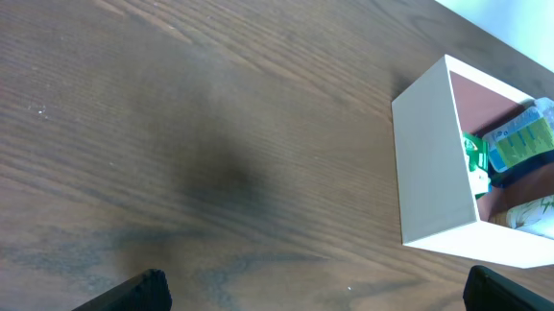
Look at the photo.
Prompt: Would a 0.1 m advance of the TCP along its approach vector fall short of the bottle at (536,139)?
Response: Yes.

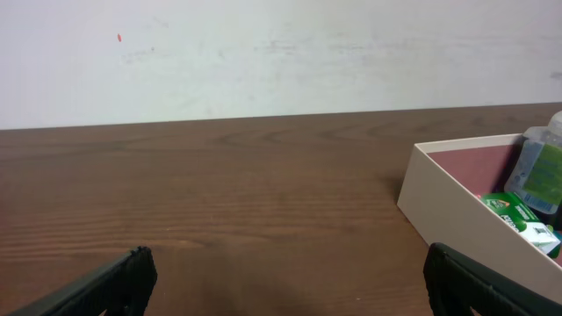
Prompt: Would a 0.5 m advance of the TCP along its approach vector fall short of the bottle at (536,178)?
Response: No.

